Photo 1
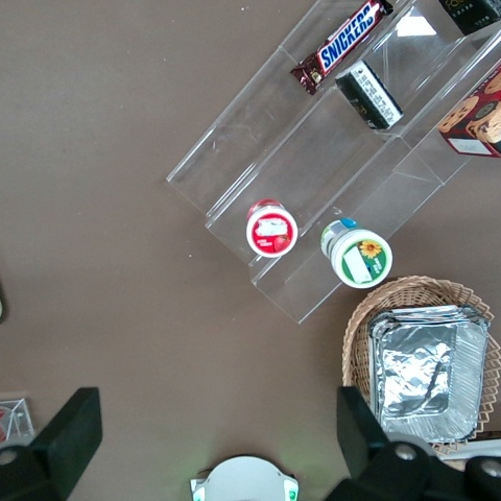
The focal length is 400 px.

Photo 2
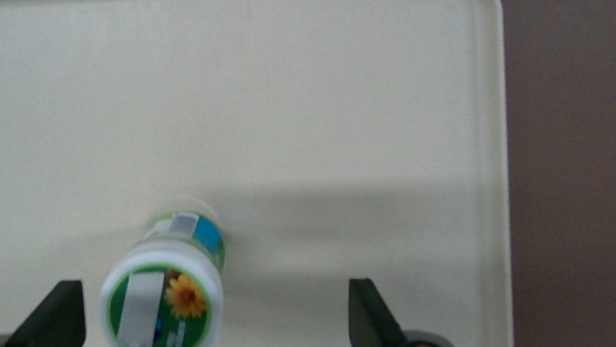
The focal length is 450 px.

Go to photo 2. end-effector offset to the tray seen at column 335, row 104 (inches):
right: 2.5, then up: 2.0, then forward: 5.1
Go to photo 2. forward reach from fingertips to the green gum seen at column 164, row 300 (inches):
1.2
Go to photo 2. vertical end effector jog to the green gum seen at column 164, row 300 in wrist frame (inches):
down: 0.9
